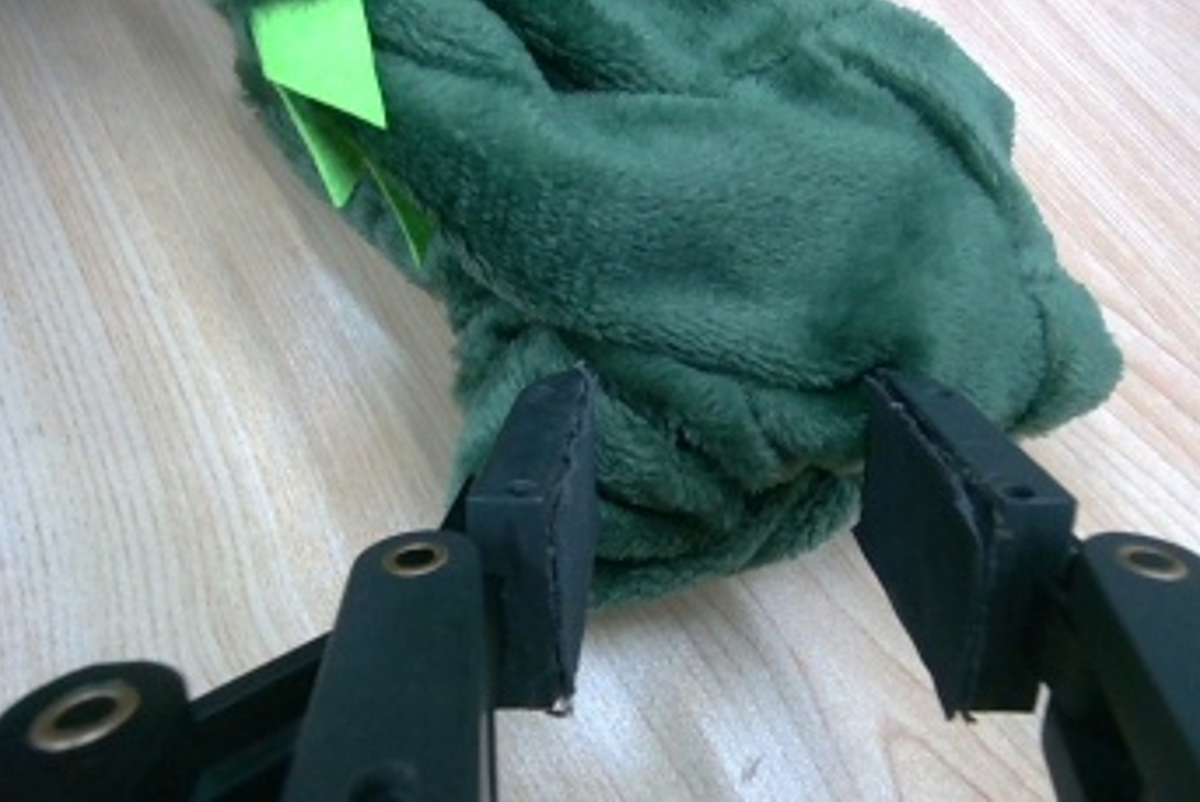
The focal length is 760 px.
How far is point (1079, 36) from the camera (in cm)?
25.5
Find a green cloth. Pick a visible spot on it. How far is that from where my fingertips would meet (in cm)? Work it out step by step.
Where the fingertips would meet: at (727, 425), depth ≈ 11.2 cm
Green cloth: at (697, 145), depth ≈ 11.2 cm
Ahead = object depth - fingertip depth = 11.2 - 11.2 = 0.0 cm
Right of the fingertips ≈ -0.4 cm
Down from the fingertips ≈ -4.1 cm
Distance = √(ahead² + right² + down²) = √(0.0² + (-0.4)² + (-4.1)²) = 4.1 cm
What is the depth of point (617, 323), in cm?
10.7
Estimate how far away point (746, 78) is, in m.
0.128
